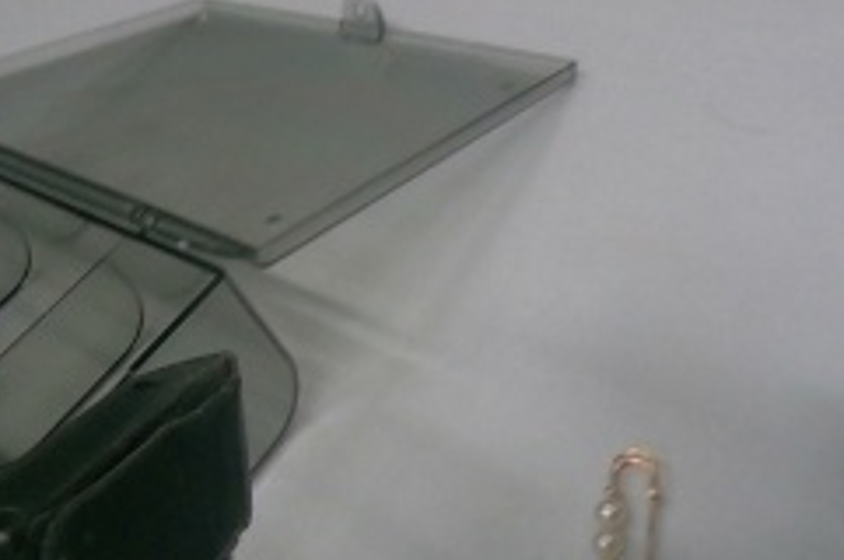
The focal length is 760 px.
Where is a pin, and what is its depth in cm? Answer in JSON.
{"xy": [628, 547], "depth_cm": 14.3}
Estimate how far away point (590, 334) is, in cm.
17.4
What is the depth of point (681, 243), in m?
0.184
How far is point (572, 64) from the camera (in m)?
0.232
